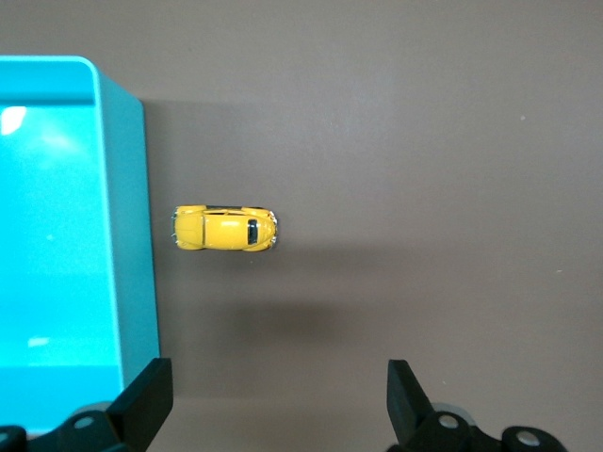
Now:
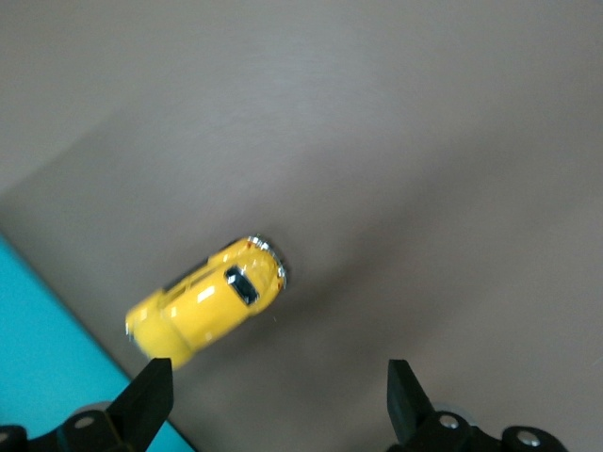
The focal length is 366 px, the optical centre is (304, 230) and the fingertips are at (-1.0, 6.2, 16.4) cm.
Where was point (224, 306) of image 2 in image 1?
[234, 236]
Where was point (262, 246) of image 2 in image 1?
[274, 220]
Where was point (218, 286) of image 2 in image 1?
[240, 224]
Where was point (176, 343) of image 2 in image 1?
[198, 236]
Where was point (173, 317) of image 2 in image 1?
[206, 222]
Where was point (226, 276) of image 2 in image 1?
[249, 222]
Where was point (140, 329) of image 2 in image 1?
[184, 216]
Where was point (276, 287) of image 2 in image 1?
[266, 245]
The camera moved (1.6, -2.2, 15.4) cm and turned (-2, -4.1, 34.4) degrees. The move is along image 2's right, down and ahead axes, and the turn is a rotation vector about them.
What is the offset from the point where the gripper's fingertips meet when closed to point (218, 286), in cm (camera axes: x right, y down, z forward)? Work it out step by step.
Same point in image 1: (240, 224)
Lens distortion: small
Without the rotation = (240, 224) rotated by (2, 4.1, -34.4) degrees = (269, 241)
Disparity in x = 269 − 218 = 51 px
Pixels from centre = 269 − 304 = -35 px
Depth = (focal length × move right − pixels from centre × move ahead) / disparity = (366 × 1.6 − (-35) × 15.4) / 51 = (585.6 − (-539)) / 51 = 1124.6 / 51 = 22.1 cm
Right of the camera = (x − centre x) × depth / focal length = (218 − 304) × 22.1 / 366 = -5.2 cm
Down from the camera = (y − centre y) × depth / focal length = (286 − 230) × 22.1 / 366 = 3.4 cm
Offset = (right, down, depth) − fingertips = (-5.2, 3.4, 22.1) − (-1.0, 6.2, 16.4) = (-4.2, -2.8, 5.7) cm
Between the fingers? no
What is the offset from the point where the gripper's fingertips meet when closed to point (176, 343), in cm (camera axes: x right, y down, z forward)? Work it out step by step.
Same point in image 1: (198, 236)
Lens distortion: small
Without the rotation = (198, 236) rotated by (2, 4.1, -34.4) degrees = (242, 274)
Disparity in y = 274 − 343 = -69 px
Pixels from centre = 274 − 230 = 44 px
Depth = (focal length × move down − pixels from centre × move ahead) / disparity = (366 × (-2.2) − 44 × 15.4) / (-69) = (-805.2 − 677.6) / (-69) = -1482.8 / (-69) = 21.5 cm
Right of the camera = (x − centre x) × depth / focal length = (176 − 304) × 21.5 / 366 = -7.5 cm
Down from the camera = (y − centre y) × depth / focal length = (343 − 230) × 21.5 / 366 = 6.6 cm
Offset = (right, down, depth) − fingertips = (-7.5, 6.6, 21.5) − (-1.0, 6.2, 16.4) = (-6.5, 0.4, 5.1) cm
Between the fingers? no
